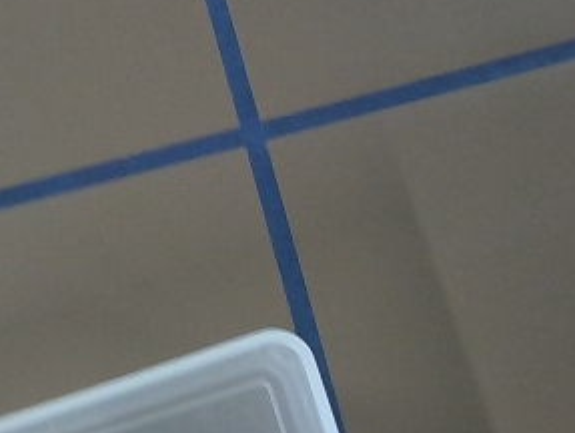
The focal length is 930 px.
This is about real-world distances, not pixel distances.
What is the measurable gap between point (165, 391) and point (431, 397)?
0.117 metres

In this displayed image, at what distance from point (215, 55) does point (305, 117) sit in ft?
0.173

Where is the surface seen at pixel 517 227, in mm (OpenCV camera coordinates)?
(105, 5, 431)

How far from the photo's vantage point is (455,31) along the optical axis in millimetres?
446

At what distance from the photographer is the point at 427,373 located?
0.419 m

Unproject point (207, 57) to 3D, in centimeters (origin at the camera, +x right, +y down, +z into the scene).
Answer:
(-3.8, -7.6, 44.0)

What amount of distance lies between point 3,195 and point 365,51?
18.3 cm

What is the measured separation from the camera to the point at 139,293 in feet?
1.380

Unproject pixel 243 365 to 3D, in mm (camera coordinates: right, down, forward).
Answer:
(-20, 66, 415)

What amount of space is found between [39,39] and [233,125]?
103mm

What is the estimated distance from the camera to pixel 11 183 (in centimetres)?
42.7

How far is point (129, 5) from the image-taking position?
0.443 metres

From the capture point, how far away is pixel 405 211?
0.431 m

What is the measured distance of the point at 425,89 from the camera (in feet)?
1.446

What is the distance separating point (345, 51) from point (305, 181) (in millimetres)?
67

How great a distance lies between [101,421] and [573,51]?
278 mm

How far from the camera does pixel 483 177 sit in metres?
0.434

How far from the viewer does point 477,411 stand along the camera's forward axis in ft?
1.366
